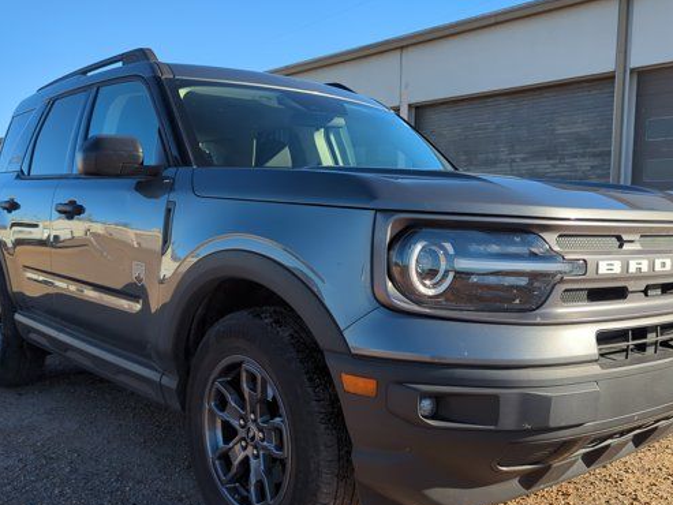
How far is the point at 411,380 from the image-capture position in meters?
1.87

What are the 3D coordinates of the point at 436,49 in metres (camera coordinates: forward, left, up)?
(12.81, -1.84, 3.73)

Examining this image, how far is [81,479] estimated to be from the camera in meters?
3.14

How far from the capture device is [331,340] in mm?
2036

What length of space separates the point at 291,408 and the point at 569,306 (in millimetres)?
913

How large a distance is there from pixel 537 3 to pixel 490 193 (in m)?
10.1

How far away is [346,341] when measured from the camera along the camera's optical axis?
6.54 feet

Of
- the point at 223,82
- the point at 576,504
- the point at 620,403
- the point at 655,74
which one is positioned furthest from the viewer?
the point at 655,74

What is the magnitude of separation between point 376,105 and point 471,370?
2739mm

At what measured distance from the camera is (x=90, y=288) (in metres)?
3.44

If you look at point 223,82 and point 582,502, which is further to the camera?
point 223,82

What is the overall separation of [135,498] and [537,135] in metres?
9.98

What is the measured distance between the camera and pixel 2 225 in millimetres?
4573

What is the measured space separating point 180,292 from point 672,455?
2.55 meters

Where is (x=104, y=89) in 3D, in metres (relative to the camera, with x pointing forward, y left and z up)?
(3.84, 1.27, 0.89)

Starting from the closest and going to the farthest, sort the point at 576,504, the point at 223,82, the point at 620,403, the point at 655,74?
1. the point at 620,403
2. the point at 576,504
3. the point at 223,82
4. the point at 655,74

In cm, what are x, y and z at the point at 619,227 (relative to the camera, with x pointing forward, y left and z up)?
(220, -91, 8)

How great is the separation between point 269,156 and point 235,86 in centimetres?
50

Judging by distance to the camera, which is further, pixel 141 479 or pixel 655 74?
pixel 655 74

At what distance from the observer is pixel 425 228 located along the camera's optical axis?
2.01m

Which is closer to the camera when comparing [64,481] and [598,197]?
[598,197]

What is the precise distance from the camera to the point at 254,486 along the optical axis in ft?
8.11

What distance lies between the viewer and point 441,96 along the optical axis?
12771mm
